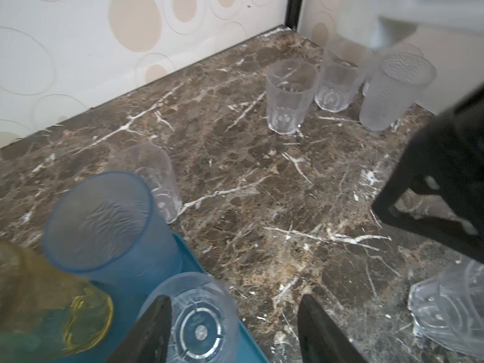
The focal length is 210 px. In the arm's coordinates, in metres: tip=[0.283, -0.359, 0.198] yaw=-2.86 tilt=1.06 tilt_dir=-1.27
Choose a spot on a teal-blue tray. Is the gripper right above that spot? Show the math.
Teal-blue tray: pixel (127, 303)
Where the gripper would land: (235, 324)
Error right in the image ≈ -0.134 m
Error up in the image ≈ 0.026 m
Image right, in the arm's axes = (cos(yaw), sin(yaw)) = (cos(-2.86), sin(-2.86)) = (-0.961, -0.278)
Image up, in the arm's axes = (-sin(yaw), cos(yaw)) = (0.278, -0.961)
Move = error right × image right + error up × image up = -0.134 × (-0.961, -0.278) + 0.026 × (0.278, -0.961) = (0.136, 0.012) m
New position = tip + move = (0.283, -0.359) + (0.136, 0.012) = (0.419, -0.347) m
Length of the move = √(0.136² + 0.012²) = 0.137 m
Lined up (within 0.02 m)? 0.137 ≥ 0.02, so no
